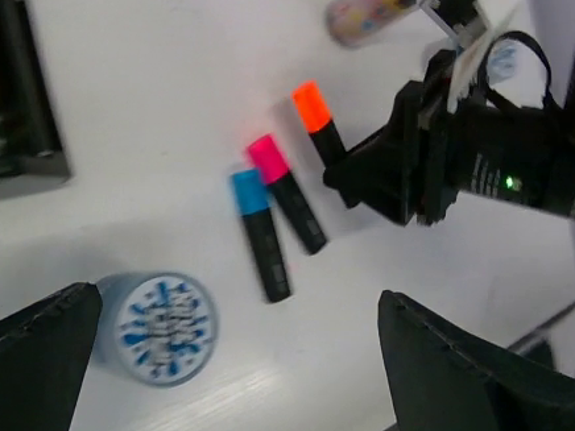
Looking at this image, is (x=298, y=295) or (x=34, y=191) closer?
(x=34, y=191)

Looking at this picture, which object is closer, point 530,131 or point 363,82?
point 530,131

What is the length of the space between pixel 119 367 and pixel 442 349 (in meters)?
0.214

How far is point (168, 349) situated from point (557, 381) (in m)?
0.228

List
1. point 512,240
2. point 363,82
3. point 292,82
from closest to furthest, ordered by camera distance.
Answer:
point 292,82
point 363,82
point 512,240

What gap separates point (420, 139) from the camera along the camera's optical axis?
0.322 m

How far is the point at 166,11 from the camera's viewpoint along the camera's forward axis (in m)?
0.381

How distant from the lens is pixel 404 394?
12.2 cm

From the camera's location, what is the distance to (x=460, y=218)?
586mm

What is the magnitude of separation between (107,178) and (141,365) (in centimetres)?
13.3

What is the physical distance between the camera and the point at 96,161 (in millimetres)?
334

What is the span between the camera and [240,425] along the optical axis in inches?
14.93

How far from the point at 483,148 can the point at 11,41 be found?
272 millimetres

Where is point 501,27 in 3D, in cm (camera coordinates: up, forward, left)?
(10.3, 29.3, -11.7)

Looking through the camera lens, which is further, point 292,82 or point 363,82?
point 363,82

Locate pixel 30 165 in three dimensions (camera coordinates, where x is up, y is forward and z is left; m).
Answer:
(0.025, 0.246, 0.125)

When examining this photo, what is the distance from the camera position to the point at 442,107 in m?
0.308

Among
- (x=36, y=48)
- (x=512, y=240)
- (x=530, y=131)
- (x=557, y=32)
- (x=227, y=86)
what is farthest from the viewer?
(x=557, y=32)

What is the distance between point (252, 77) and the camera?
1.389 feet

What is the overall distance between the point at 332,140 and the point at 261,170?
2.34 inches

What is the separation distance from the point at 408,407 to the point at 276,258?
284mm

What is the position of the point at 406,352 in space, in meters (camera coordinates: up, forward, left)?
(-0.032, 0.120, -0.028)

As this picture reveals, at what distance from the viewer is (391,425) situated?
1.579ft
